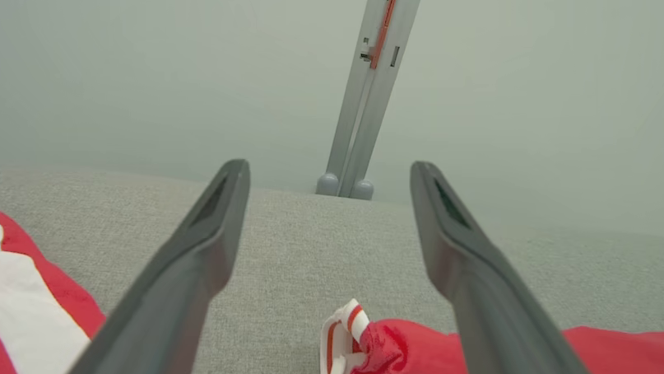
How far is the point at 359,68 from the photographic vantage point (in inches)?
27.03

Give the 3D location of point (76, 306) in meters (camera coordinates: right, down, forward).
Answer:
(-0.160, 0.075, 0.250)

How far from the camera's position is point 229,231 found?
8.6 centimetres

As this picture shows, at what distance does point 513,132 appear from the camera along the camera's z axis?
79.1 cm

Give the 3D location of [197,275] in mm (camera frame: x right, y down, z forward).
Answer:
(-25, 16, 75)

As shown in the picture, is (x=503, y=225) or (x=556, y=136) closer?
(x=503, y=225)

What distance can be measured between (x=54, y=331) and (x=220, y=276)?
0.695ft

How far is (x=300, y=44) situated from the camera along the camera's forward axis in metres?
0.65

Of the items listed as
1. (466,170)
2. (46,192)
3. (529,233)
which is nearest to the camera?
(46,192)

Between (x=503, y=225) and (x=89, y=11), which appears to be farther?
(x=89, y=11)

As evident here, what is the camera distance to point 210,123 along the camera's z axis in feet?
2.29

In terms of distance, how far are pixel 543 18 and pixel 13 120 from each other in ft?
3.02

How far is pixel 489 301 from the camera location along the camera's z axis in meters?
0.07

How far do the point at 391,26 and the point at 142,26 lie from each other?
15.64 inches

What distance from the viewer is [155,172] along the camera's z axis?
0.73 m

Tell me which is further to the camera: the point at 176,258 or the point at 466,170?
the point at 466,170

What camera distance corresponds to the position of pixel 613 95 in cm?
78.0

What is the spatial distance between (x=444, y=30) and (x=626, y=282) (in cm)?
44.4

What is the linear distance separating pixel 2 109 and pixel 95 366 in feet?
2.59

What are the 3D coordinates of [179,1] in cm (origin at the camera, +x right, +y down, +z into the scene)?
(-23.3, -28.5, 58.7)

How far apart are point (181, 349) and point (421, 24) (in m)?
0.68

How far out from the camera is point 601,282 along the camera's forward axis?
17.19 inches

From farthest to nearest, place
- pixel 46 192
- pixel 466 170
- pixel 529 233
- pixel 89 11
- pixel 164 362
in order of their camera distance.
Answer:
pixel 466 170 → pixel 89 11 → pixel 529 233 → pixel 46 192 → pixel 164 362
